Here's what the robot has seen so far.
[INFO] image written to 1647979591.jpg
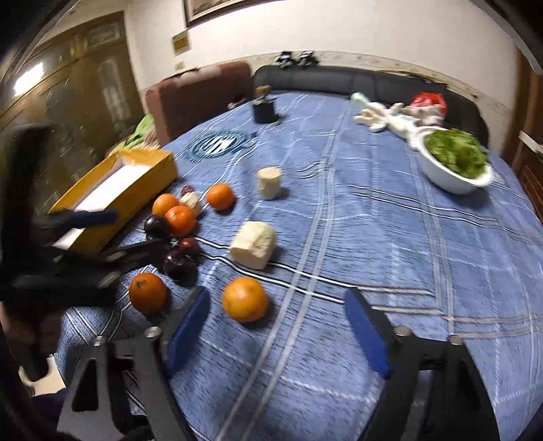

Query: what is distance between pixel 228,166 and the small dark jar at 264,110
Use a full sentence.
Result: The small dark jar at 264,110 lies at a distance from pixel 228,166 of about 21.7 cm.
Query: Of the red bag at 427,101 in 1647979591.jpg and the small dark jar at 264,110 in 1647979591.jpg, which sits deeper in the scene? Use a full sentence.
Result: Comparing how far the red bag at 427,101 in 1647979591.jpg and the small dark jar at 264,110 in 1647979591.jpg are from the camera, the farther is the red bag.
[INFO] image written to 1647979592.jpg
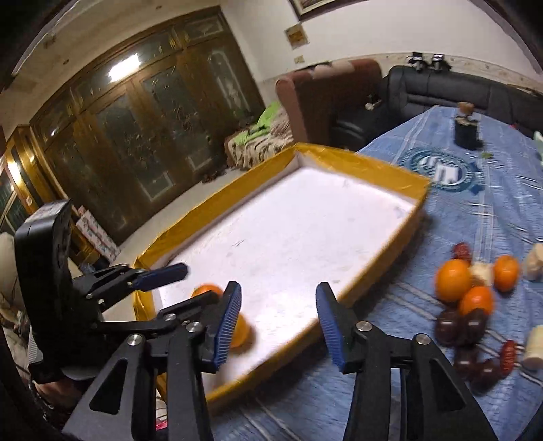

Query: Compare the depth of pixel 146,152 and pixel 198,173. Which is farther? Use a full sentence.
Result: From the camera's viewpoint, the farther of pixel 146,152 and pixel 198,173 is pixel 198,173.
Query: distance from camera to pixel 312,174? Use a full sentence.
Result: By my estimate, pixel 312,174 is 30.4 cm from the camera.
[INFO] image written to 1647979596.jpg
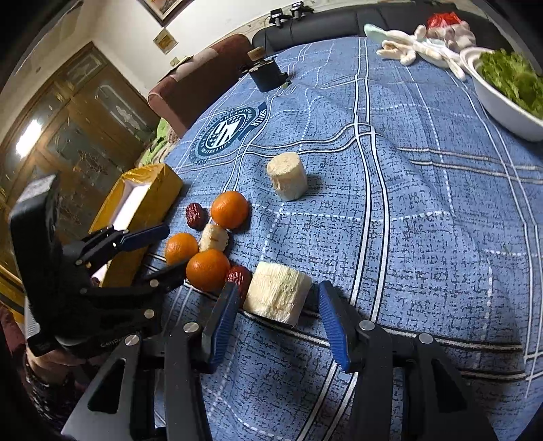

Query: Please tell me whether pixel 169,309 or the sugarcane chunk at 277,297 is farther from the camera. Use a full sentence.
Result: Between pixel 169,309 and the sugarcane chunk at 277,297, the one lying at greater depth is pixel 169,309.
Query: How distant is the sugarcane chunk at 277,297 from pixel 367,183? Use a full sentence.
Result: In the real scene, pixel 367,183 and the sugarcane chunk at 277,297 are separated by 10.5 cm, point to point.
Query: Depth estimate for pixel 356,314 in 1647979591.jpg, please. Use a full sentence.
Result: The camera is separated from pixel 356,314 in 1647979591.jpg by 9.2 cm.
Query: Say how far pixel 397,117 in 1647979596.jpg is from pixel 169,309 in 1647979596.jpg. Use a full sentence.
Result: The estimated distance from pixel 169,309 in 1647979596.jpg to pixel 397,117 in 1647979596.jpg is 29.4 cm.
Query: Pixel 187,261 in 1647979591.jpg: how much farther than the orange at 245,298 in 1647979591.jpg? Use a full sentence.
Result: Subtracting the depth of the orange at 245,298 in 1647979591.jpg from that of pixel 187,261 in 1647979591.jpg gives 3.7 cm.
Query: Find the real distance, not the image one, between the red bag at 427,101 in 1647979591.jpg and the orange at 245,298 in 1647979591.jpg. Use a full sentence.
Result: The straight-line distance between the red bag at 427,101 in 1647979591.jpg and the orange at 245,298 in 1647979591.jpg is 115.9 cm.
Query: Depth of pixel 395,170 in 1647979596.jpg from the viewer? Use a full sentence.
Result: Pixel 395,170 in 1647979596.jpg appears at a camera distance of 11.4 cm.
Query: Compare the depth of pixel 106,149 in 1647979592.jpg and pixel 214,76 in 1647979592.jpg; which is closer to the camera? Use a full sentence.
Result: Of pixel 106,149 in 1647979592.jpg and pixel 214,76 in 1647979592.jpg, the one in front from the camera's view is pixel 106,149 in 1647979592.jpg.
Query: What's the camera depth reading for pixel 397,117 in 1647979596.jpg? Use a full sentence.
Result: The z-distance from the camera to pixel 397,117 in 1647979596.jpg is 16.0 cm.
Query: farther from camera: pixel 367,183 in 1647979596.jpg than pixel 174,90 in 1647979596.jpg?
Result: Nope.
